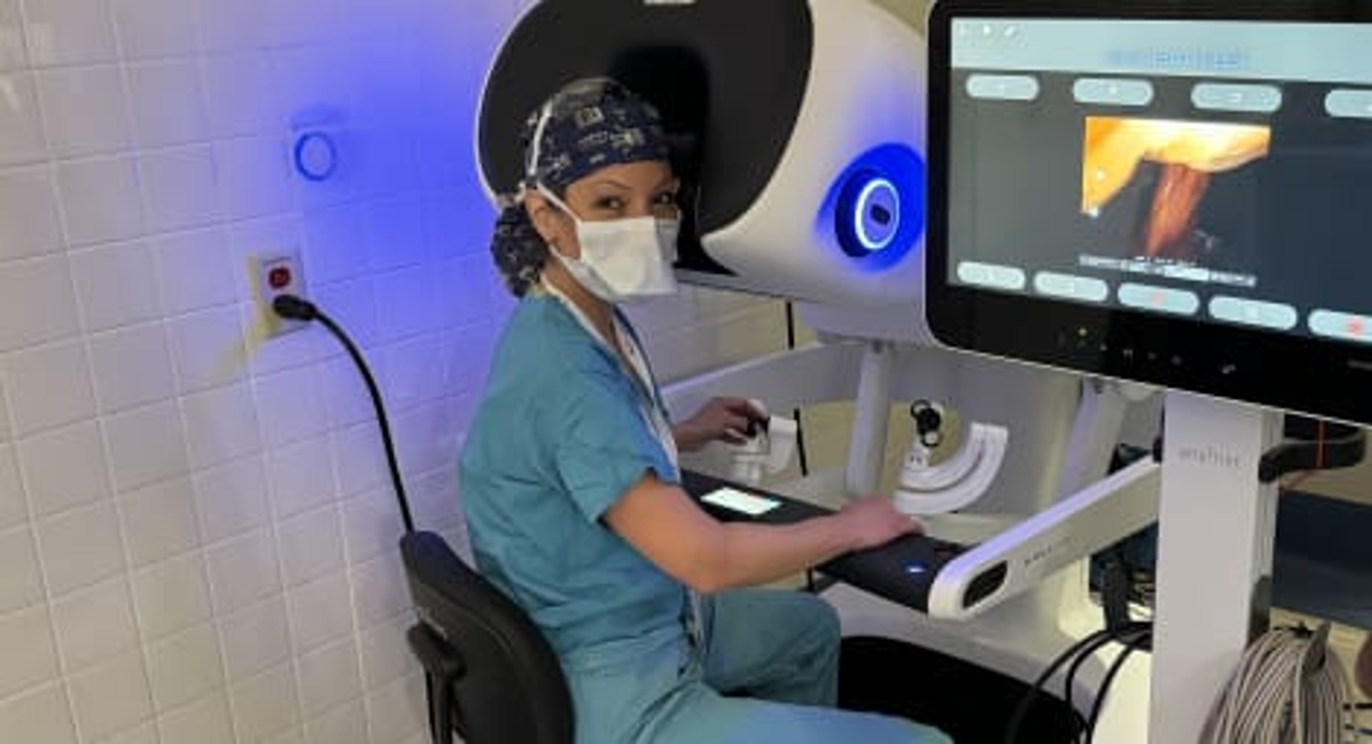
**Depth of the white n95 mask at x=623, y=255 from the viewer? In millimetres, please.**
3120 mm.

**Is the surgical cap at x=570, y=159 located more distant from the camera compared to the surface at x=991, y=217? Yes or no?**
Yes.

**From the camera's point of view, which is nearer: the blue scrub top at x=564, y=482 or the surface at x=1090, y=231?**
The surface at x=1090, y=231.

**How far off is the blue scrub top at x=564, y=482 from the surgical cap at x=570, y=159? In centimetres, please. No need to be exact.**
47 cm.

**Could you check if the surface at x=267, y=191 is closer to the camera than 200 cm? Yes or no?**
No.

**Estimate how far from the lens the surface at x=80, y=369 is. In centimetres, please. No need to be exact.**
330 cm.

